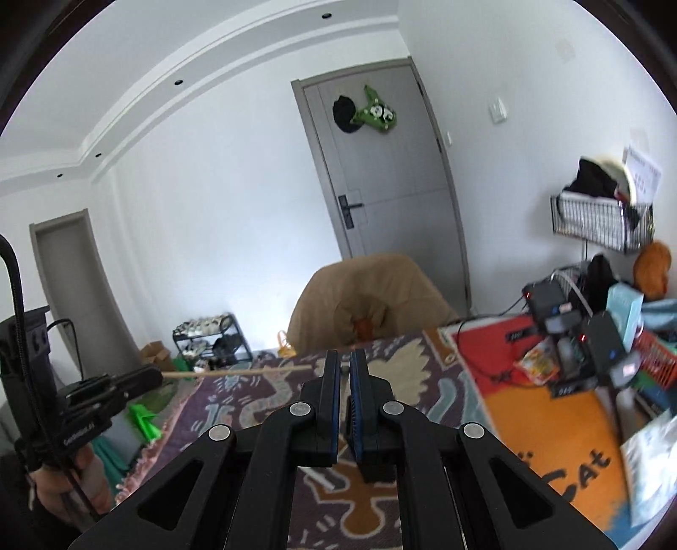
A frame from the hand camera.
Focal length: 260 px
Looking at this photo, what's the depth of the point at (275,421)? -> 0.073 meters
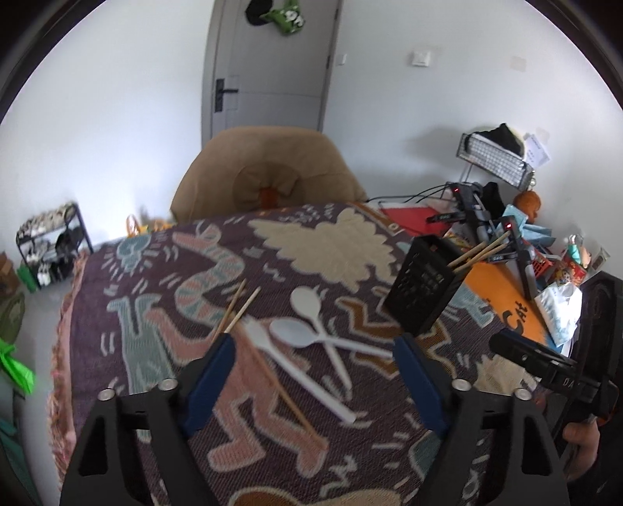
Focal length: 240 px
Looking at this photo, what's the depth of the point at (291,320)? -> 0.293 meters
